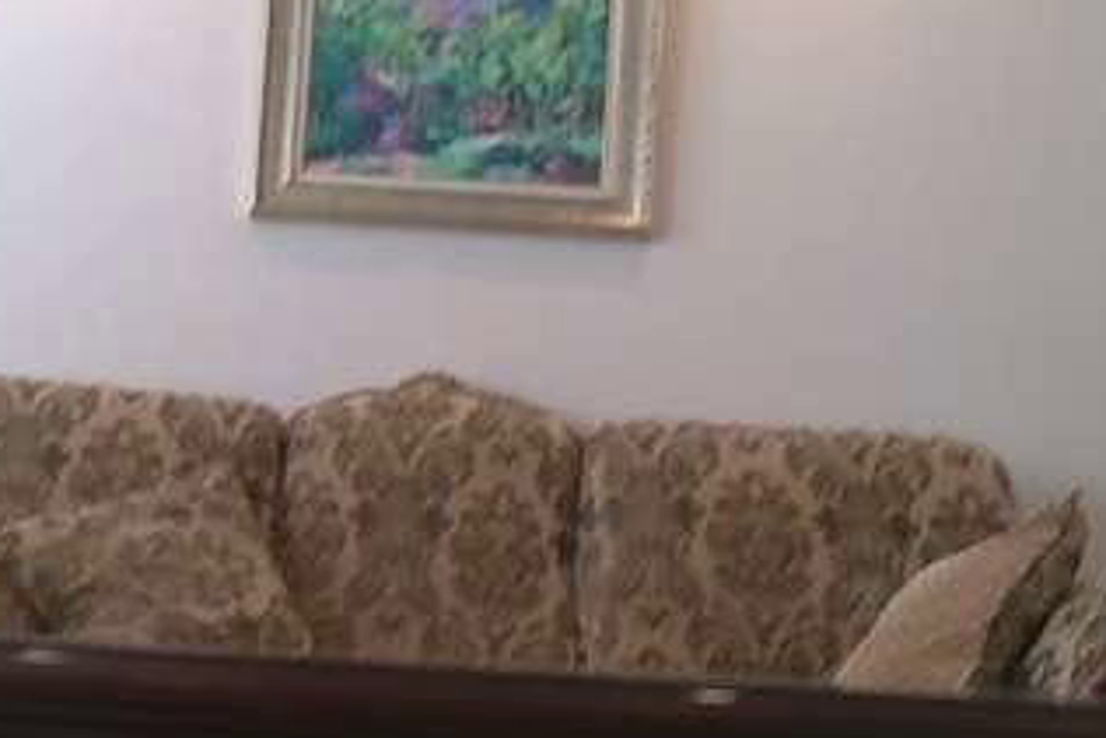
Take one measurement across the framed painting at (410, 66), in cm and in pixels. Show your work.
True size ≈ 81.3 cm
Endpoints: (264, 59), (659, 80)
Apparent size = √((659 − 264)² + (80 − 59)²) = 396 px
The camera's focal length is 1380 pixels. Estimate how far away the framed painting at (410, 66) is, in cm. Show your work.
Distance = focal length × true size ÷ apparent size = 1380 × 81.3 ÷ 396 = 283.3 cm
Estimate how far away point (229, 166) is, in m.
2.815
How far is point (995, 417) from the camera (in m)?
2.746
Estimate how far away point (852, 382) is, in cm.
275.8
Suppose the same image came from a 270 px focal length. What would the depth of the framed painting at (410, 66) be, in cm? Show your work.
Distance = focal length × true size ÷ apparent size = 270 × 81.3 ÷ 396 = 55.4 cm
